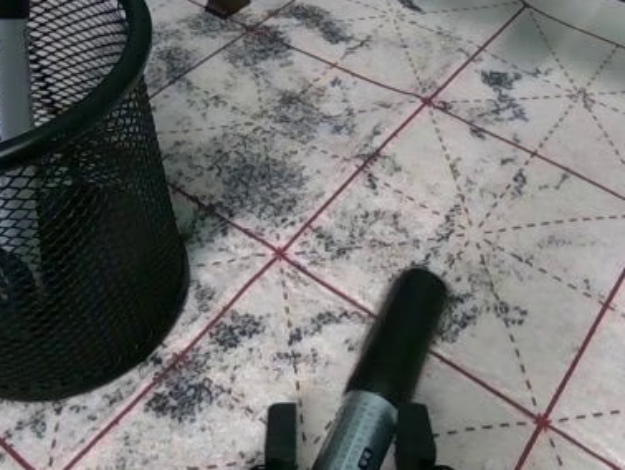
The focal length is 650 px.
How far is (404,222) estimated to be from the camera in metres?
0.237

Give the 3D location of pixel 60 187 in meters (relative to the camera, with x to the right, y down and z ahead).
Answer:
(-0.055, -0.010, 0.142)

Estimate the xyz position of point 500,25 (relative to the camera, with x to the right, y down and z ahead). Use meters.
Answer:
(0.092, -0.103, 0.316)

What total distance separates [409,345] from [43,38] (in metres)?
0.139

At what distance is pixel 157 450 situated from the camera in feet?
0.603

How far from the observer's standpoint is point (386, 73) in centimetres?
29.1

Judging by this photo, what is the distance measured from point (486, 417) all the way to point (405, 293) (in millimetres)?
43

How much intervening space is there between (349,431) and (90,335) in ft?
0.247

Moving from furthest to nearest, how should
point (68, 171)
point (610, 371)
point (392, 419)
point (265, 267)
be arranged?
1. point (265, 267)
2. point (610, 371)
3. point (392, 419)
4. point (68, 171)

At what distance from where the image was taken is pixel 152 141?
178 mm

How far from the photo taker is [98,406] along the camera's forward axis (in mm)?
191

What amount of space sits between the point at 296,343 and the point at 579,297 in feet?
0.314

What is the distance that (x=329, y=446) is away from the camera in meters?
0.172

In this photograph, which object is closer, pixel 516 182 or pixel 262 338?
pixel 262 338

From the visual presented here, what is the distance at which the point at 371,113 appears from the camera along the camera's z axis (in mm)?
274

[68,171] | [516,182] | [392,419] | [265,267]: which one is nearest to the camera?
[68,171]

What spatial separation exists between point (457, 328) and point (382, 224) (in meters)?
0.048

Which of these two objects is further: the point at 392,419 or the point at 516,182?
the point at 516,182

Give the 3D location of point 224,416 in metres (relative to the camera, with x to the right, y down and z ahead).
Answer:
(-0.026, 0.053, 0.190)

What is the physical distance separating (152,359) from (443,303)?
0.092 metres

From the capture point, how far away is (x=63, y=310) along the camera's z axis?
0.168 metres

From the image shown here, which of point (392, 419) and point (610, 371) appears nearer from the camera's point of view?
point (392, 419)

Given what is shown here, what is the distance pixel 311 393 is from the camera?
0.641ft
